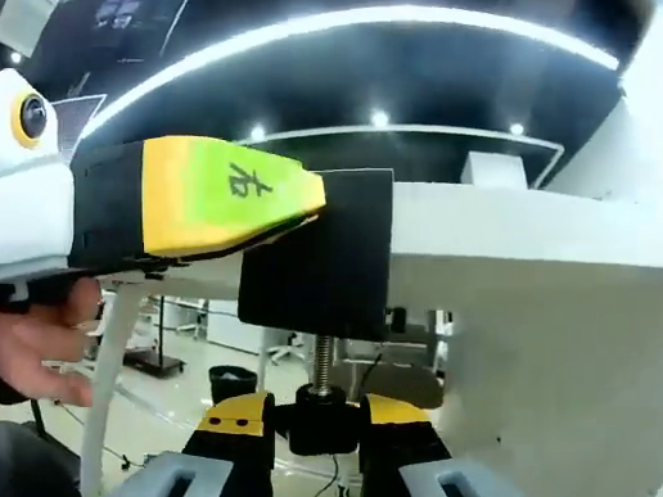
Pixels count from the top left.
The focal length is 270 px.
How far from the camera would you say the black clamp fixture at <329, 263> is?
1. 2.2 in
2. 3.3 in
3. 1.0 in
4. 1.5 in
2
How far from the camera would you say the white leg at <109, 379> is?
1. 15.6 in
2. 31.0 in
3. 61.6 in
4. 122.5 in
1
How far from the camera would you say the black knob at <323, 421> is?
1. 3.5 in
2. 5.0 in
1
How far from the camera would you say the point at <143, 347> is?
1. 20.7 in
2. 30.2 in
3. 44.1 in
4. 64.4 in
4
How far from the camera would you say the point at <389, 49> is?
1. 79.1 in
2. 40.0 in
1
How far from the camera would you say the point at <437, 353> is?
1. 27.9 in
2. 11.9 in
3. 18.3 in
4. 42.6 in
4
